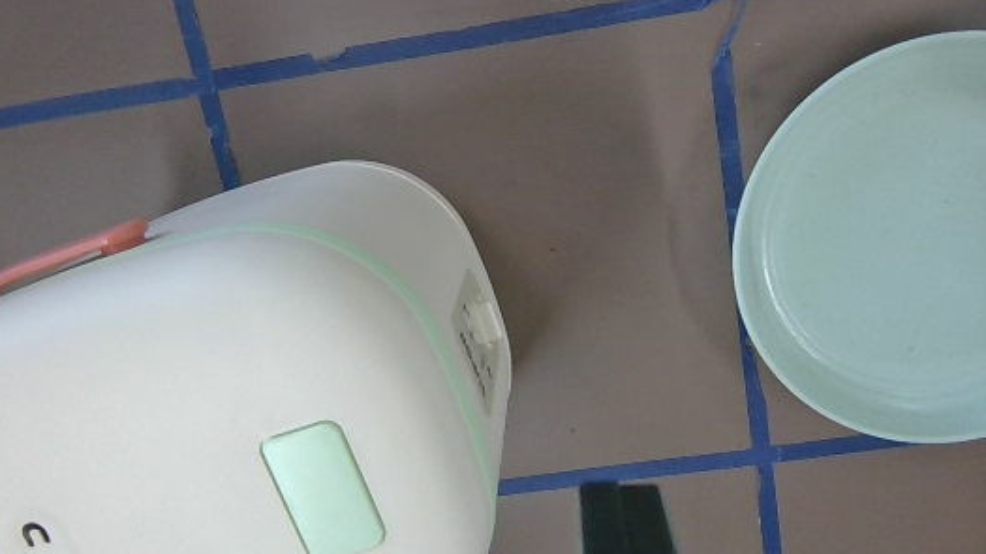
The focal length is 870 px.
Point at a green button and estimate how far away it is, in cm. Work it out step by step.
Position in the image: (310, 459)
Endpoints: (287, 507), (361, 475)
Size in pixels = √((361 − 287)² + (507 − 475)²) = 81 px
True size ≈ 2.5 cm
Depth = focal length × true size / size in pixels = 870 × 2.5 / 81 = 26.9 cm
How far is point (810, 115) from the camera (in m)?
0.39
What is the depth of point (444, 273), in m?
0.33
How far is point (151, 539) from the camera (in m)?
0.27
